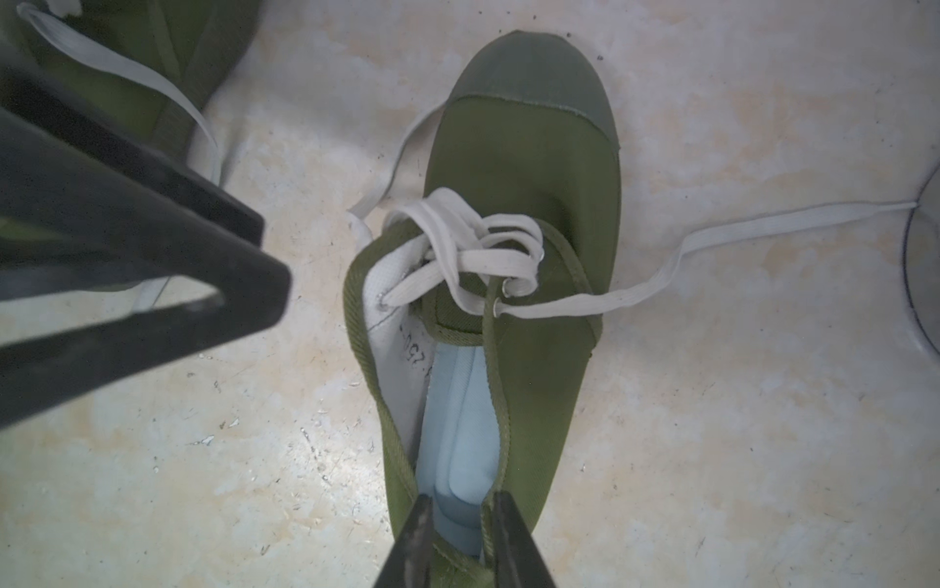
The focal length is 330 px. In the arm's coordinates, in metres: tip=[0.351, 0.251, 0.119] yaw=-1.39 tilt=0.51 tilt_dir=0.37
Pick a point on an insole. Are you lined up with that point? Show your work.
Insole: at (458, 450)
Spot straight below the gripper: (480, 429)
Offset right in the image ≈ -0.010 m
Offset up in the image ≈ -0.009 m
Image right, in the arm's axes = (cos(yaw), sin(yaw)) = (cos(-1.39), sin(-1.39)) = (0.180, -0.984)
Image up, in the arm's axes = (-sin(yaw), cos(yaw)) = (0.984, 0.180)
Move = offset right × image right + offset up × image up = -0.010 × (0.180, -0.984) + (-0.009) × (0.984, 0.180) = (-0.011, 0.008) m
Target = tip + move = (0.351, 0.251) + (-0.011, 0.008) = (0.340, 0.259) m
Length of the move = √((-0.011)² + 0.008²) = 0.014 m
Lined up (within 0.02 m)? 0.014 < 0.02, so yes
